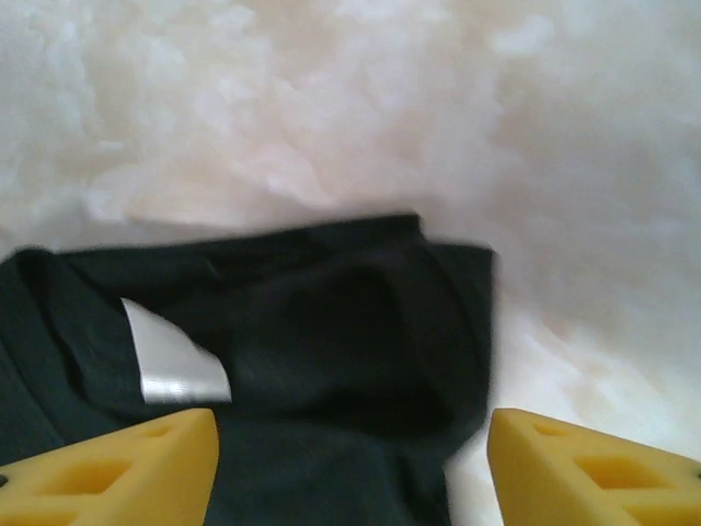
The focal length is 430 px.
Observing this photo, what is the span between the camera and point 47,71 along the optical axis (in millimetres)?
219

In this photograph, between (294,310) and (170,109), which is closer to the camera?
(294,310)

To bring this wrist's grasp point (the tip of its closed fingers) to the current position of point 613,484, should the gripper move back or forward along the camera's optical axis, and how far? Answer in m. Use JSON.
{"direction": "back", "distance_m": 0.021}

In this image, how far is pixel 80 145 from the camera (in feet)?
0.696

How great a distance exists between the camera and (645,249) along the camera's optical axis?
0.546 ft

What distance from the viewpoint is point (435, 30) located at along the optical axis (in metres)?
0.188

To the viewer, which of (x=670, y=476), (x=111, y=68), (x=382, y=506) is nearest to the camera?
(x=670, y=476)

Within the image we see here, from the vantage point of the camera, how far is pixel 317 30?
0.197 meters

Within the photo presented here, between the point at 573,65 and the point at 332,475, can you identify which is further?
the point at 573,65

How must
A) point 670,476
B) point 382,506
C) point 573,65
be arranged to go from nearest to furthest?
point 670,476 → point 382,506 → point 573,65

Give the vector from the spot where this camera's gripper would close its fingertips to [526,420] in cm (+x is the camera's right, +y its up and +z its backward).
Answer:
(3.3, 0.6, 1.1)

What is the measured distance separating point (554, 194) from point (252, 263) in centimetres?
12.5

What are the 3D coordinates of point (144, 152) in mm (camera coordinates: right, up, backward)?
(-99, 55, -206)

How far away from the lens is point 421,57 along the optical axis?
0.616 ft

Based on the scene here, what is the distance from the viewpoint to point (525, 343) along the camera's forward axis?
171 millimetres

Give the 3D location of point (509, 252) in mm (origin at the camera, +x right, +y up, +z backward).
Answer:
(65, 6, -175)

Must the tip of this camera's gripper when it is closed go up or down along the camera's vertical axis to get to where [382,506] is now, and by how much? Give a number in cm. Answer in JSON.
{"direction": "down", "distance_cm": 4.5}

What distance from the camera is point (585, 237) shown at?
0.559 ft

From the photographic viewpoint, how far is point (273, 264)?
0.556 feet

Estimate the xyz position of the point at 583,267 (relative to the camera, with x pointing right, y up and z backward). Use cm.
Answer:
(9.2, 0.0, -17.0)

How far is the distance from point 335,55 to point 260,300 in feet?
0.386

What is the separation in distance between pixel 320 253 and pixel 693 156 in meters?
0.151

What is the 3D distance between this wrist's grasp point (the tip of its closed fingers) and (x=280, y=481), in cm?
7.2

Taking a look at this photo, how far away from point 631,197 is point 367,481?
147mm

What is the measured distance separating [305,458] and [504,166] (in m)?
0.137

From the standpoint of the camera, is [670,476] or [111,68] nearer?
[670,476]

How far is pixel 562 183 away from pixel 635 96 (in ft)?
0.149
